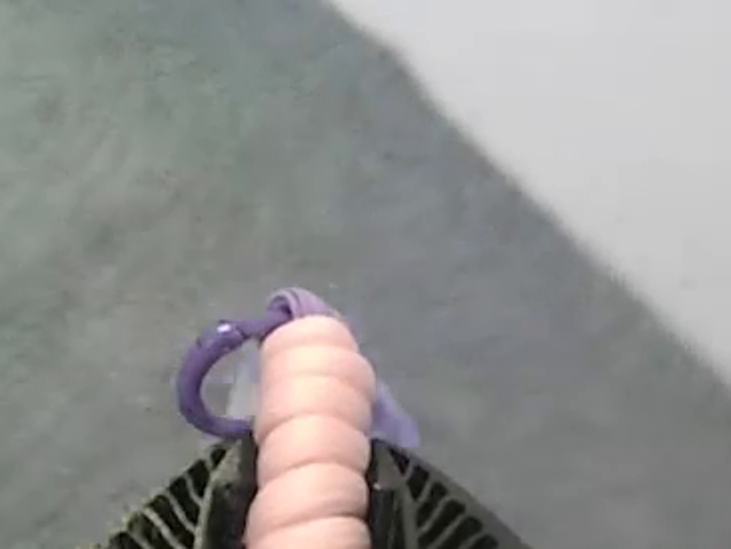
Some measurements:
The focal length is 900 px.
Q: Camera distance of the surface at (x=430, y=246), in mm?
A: approx. 475 mm
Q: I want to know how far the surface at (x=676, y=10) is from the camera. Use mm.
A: approx. 413 mm
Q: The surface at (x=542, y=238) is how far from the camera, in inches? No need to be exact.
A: approx. 20 in
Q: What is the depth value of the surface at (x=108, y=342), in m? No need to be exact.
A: approx. 0.39 m
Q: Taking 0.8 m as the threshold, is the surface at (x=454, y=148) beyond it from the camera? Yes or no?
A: no
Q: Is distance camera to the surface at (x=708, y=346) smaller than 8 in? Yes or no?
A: no
